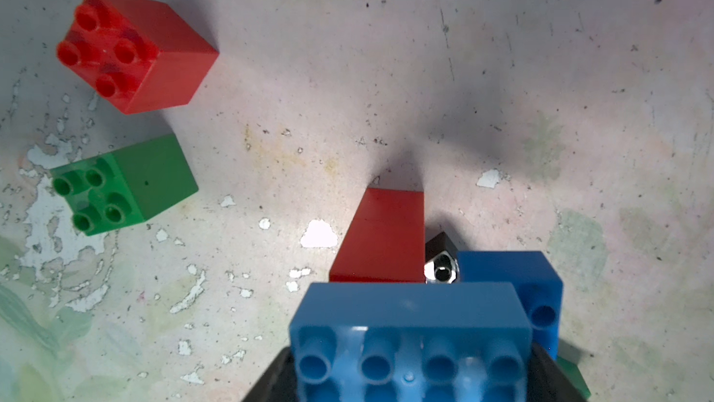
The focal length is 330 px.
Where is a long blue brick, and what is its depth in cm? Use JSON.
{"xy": [406, 353], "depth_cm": 7.7}
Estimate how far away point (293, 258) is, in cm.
19.8
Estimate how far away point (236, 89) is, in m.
0.17
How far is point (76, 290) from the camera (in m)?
0.21
